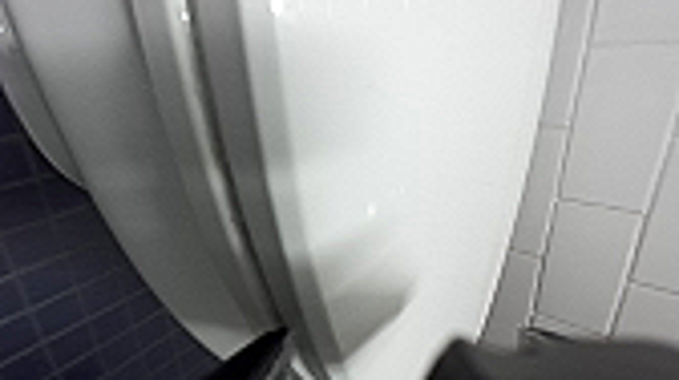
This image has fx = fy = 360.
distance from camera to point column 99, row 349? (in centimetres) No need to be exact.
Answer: Roughly 53 cm.
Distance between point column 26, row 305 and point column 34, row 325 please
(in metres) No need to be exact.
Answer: Roughly 0.03 m.
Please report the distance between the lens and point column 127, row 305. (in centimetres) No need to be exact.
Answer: Roughly 56 cm.
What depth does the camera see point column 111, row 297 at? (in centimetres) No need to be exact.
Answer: Roughly 54 cm.
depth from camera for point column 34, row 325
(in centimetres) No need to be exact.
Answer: Roughly 46 cm.
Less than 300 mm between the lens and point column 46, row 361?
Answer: No.
